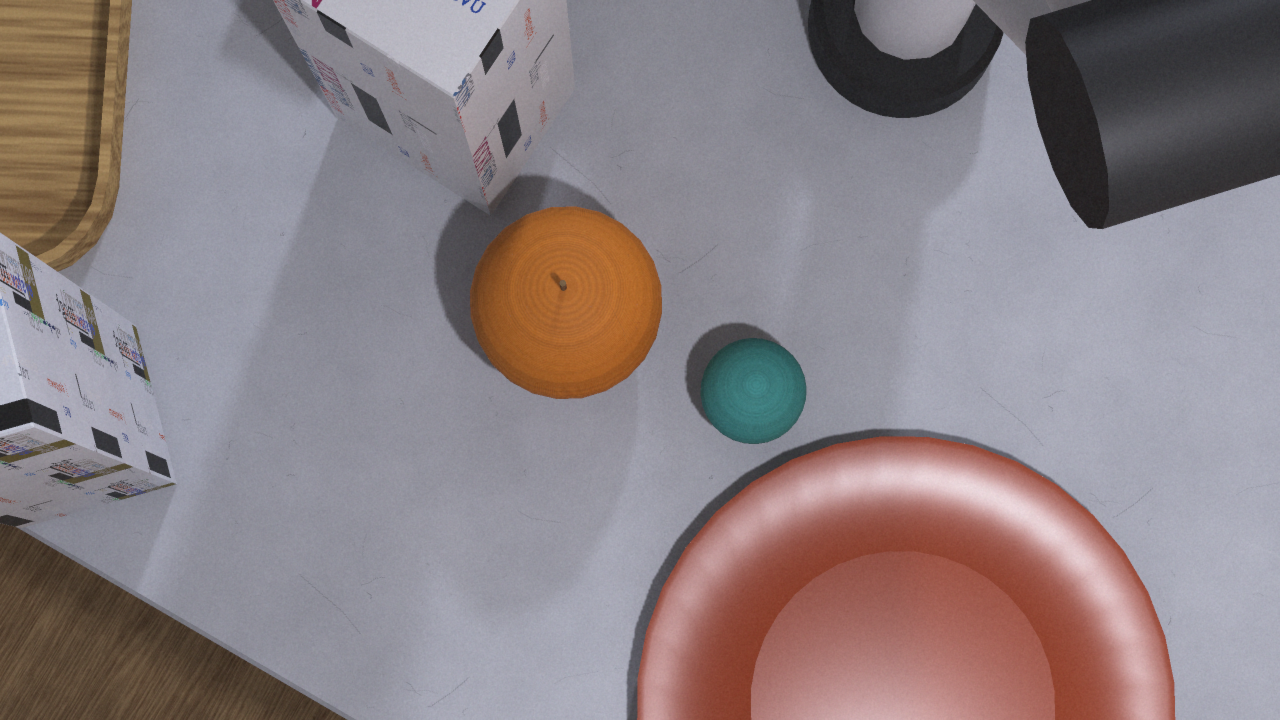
[request] What's the 3D distance the surface at [256, 169] to the ball at [753, 391]? (Unit: cm) Leave out the unit.
[reply] 23.2
[request] From where this photo was taken, how far away is the ball at [753, 391]? (Unit: cm) Leave out the unit.
[reply] 87.1
[request] Give the depth of the surface at [877, 589] relative to the camera. (Unit: cm) Leave out the unit.
[reply] 89.9
